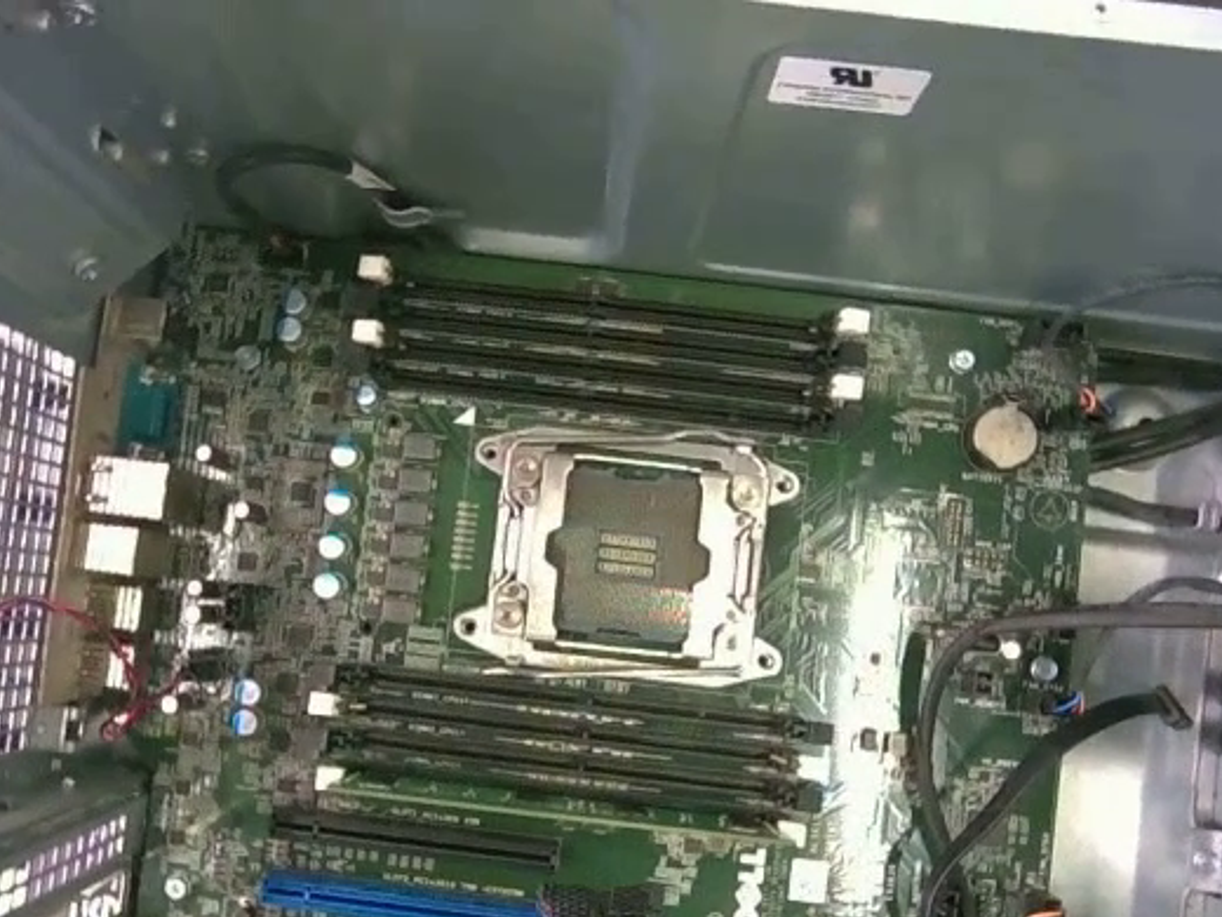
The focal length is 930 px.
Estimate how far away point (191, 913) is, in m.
0.294
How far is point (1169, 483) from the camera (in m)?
0.311
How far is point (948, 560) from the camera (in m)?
0.294
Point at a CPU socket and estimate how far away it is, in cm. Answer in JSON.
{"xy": [630, 534], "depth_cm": 29.3}
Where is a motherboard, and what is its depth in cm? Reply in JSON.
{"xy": [546, 586], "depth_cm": 28.8}
